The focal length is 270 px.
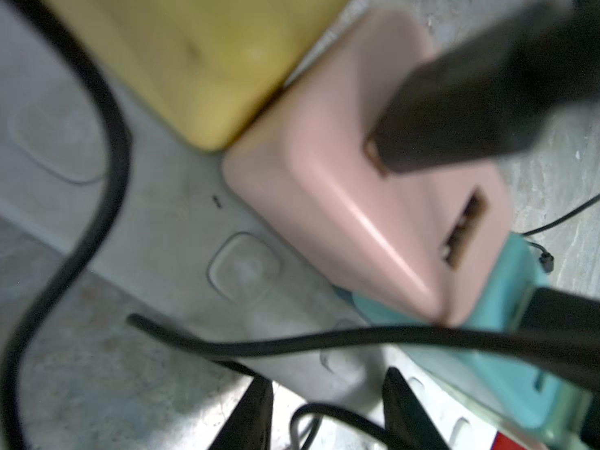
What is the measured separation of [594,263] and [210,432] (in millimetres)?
344

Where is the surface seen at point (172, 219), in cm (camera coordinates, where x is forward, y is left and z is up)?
(6.4, 2.8, 0.1)

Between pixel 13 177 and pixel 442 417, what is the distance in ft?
0.656

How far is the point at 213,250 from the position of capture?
6.8 centimetres

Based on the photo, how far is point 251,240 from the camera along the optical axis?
0.071m

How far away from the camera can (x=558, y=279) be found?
207mm

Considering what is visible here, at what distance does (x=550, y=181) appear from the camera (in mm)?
194

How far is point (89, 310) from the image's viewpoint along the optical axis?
85 millimetres

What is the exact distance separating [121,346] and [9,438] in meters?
0.029

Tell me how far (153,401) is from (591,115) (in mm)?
362

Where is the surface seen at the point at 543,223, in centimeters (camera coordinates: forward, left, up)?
(19.2, -18.8, 0.1)

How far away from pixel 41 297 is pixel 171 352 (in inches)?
1.44

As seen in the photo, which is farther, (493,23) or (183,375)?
(493,23)

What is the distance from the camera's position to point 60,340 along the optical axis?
0.082m

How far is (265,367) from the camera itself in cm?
8.0

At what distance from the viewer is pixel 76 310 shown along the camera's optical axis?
83 mm

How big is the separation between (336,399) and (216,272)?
2.24 inches

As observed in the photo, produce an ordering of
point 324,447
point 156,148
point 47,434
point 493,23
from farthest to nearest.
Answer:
point 493,23 > point 324,447 > point 47,434 > point 156,148

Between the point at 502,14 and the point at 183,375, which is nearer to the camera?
the point at 183,375

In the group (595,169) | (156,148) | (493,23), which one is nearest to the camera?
(156,148)

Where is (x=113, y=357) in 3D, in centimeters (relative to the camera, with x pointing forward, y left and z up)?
(8.8, 5.5, -3.7)

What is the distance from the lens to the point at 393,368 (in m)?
0.088
